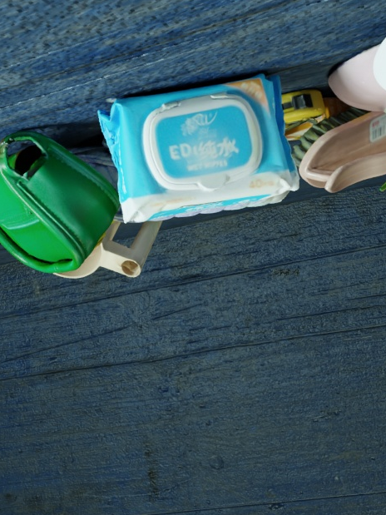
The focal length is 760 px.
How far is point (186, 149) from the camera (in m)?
0.532
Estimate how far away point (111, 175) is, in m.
0.690
